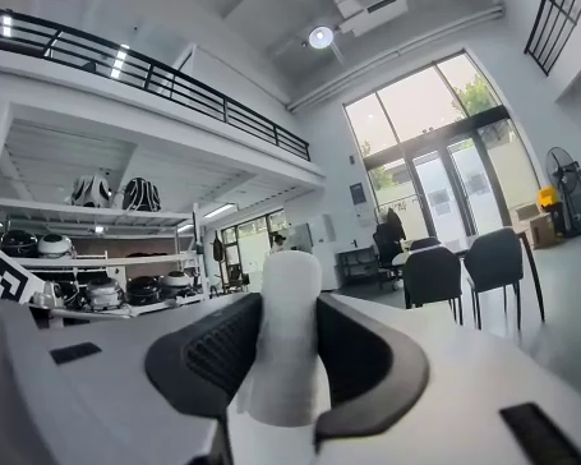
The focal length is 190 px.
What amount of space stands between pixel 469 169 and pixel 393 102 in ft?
7.523

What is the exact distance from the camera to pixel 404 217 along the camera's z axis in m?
3.761

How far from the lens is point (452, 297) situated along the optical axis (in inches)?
46.59

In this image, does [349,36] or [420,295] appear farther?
[349,36]

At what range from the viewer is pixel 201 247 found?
77.04 inches

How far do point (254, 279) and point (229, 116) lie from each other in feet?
14.681

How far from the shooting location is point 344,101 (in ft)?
13.579

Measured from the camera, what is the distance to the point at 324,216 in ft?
14.503

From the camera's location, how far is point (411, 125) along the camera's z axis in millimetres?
3452

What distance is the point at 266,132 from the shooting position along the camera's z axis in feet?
11.986

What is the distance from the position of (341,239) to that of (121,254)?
266.42 inches

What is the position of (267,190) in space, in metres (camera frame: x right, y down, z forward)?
(-0.607, -1.078, 4.938)

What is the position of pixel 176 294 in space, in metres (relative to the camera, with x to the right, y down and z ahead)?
(-1.111, 0.639, 1.755)

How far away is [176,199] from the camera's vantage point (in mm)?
4183

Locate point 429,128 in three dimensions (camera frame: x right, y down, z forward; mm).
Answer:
(3042, -2143, 3230)

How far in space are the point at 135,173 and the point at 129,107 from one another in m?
1.571

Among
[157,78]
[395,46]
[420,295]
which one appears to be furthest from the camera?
[395,46]

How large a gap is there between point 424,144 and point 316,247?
3301mm

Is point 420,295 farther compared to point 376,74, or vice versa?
point 376,74

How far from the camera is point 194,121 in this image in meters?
1.906

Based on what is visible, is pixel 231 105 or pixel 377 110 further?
pixel 377 110

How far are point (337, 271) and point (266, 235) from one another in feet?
8.773

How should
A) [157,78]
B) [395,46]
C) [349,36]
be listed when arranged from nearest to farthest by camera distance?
[157,78] → [395,46] → [349,36]
